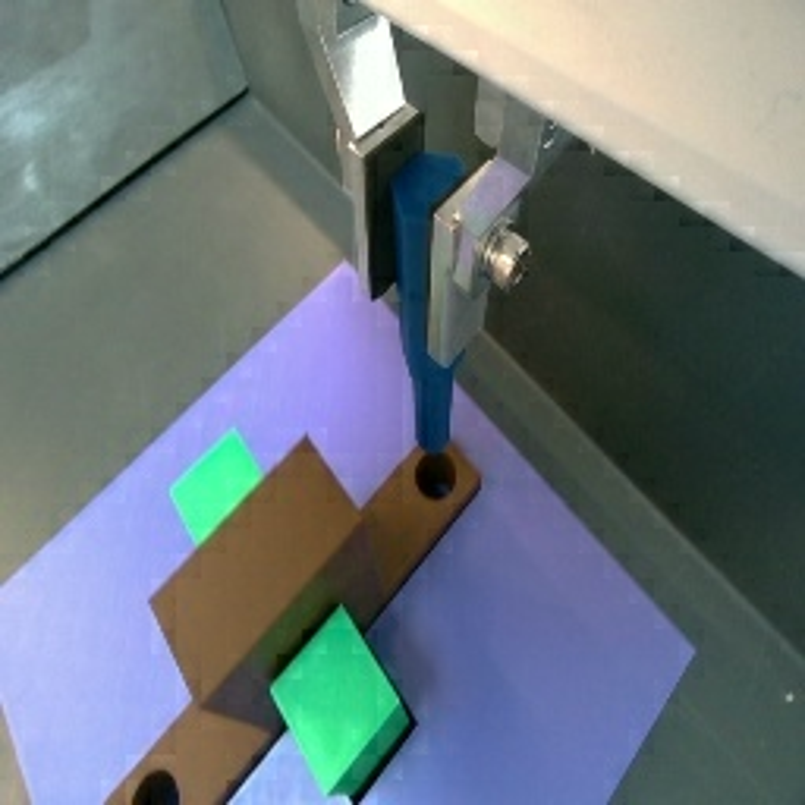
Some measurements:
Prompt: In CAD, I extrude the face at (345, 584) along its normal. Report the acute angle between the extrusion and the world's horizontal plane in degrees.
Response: 2

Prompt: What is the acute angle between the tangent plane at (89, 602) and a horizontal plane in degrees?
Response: 0

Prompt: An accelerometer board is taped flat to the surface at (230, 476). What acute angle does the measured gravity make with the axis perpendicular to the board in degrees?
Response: 3

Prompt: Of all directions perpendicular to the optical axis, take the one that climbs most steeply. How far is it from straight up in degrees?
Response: 60

